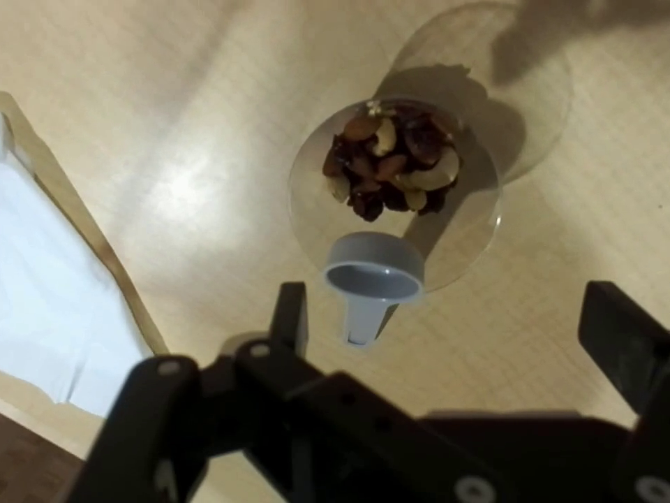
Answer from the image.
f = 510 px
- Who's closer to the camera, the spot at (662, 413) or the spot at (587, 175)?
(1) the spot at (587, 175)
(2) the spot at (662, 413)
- 2
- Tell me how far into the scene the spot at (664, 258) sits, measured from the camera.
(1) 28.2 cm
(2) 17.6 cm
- 1
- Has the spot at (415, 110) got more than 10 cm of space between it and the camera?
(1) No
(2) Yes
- 2
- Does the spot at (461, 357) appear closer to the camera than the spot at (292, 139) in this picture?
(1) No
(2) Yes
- 1
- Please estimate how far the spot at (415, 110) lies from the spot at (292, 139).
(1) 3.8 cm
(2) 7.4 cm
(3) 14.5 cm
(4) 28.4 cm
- 2
